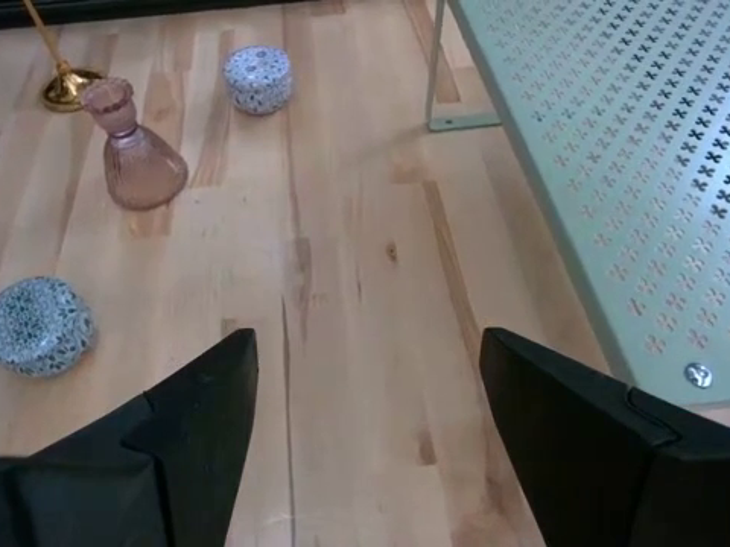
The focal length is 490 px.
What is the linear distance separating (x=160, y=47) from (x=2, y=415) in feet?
1.33

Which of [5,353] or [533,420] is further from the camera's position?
[5,353]

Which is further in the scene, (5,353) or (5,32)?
(5,32)

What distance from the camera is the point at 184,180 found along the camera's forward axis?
415 mm

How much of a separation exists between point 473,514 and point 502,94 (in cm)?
23.1

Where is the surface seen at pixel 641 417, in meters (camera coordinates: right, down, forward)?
(0.037, 0.019, 0.068)

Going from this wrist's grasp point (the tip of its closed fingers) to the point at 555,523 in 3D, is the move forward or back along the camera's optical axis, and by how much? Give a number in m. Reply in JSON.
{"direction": "back", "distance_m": 0.028}

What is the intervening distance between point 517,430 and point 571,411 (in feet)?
0.06

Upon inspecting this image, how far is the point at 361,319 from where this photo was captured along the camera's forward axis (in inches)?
13.58

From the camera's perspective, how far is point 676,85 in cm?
27.1

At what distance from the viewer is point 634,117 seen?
257 mm

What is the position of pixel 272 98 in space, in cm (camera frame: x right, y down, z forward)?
(-8.5, -16.1, 44.7)

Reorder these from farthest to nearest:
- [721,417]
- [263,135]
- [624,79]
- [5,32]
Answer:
[5,32]
[263,135]
[721,417]
[624,79]

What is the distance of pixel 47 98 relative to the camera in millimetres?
474

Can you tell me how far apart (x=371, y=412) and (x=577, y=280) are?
15.4 centimetres

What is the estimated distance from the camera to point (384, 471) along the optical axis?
290 millimetres

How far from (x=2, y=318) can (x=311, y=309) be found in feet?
0.65

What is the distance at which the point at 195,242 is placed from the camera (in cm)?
38.1

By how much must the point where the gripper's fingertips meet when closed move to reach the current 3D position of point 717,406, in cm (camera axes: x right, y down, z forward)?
(12.1, 2.9, 7.1)

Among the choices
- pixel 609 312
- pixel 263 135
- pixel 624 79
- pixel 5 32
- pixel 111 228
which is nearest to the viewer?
pixel 609 312

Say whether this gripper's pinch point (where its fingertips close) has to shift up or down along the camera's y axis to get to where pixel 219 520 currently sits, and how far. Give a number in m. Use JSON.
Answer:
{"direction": "down", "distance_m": 0.022}

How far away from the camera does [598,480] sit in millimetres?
70

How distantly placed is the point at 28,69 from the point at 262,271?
1.271 feet

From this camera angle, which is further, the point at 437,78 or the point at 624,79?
the point at 437,78

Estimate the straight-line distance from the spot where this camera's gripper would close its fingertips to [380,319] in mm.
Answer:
236

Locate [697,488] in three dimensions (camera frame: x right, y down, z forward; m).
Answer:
(0.035, 0.023, 0.054)

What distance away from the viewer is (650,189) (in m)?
0.23
